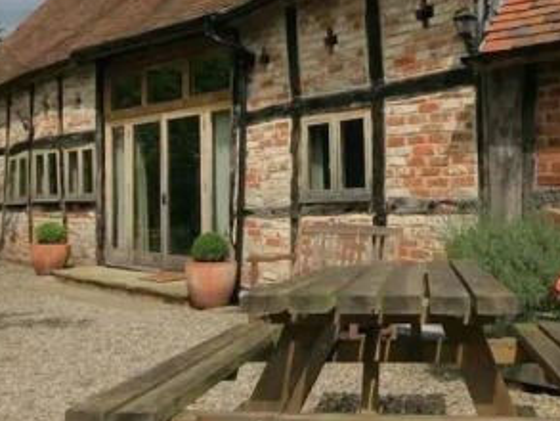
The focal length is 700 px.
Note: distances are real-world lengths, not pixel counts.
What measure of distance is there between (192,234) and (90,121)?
10.1ft

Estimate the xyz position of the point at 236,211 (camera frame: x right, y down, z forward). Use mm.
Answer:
(-507, 3, 8606)

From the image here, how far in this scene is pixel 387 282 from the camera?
2734 millimetres

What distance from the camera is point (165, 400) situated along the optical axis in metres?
2.19

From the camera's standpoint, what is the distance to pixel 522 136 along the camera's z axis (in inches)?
211

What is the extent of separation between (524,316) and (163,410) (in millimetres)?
2913

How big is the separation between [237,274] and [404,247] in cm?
262

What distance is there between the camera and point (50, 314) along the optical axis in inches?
320

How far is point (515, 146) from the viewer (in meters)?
5.39

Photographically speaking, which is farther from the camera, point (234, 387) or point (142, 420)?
point (234, 387)

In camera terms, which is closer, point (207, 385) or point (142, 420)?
point (142, 420)

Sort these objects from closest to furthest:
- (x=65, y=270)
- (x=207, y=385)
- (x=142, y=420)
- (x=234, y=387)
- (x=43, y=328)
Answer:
(x=142, y=420)
(x=207, y=385)
(x=234, y=387)
(x=43, y=328)
(x=65, y=270)

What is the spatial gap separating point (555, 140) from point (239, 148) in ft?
13.9

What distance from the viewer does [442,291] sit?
2397 mm

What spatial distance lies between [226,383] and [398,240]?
2273 millimetres

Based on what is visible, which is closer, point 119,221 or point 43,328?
point 43,328

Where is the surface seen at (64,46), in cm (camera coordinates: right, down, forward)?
(-360, -278, 1237)

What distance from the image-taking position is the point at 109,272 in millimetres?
10538

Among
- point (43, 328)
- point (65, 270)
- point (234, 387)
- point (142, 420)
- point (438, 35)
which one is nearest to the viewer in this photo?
point (142, 420)

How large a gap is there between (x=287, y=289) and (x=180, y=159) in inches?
298

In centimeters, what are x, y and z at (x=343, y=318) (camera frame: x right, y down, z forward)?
(29, 48, 314)

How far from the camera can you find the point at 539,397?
13.9 ft

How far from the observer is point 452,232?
17.6 feet
